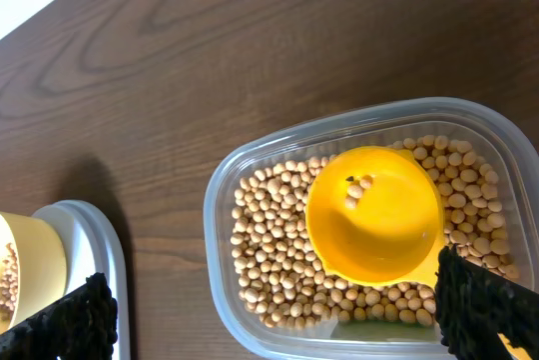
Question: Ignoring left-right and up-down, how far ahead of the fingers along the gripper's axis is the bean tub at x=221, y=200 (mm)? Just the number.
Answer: 97

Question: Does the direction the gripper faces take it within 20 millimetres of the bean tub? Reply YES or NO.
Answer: NO

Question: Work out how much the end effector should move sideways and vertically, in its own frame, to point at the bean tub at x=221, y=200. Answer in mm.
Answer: left 25; down 20

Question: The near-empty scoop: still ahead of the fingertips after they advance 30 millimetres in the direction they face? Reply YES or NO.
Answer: YES

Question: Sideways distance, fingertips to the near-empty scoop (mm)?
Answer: right 61

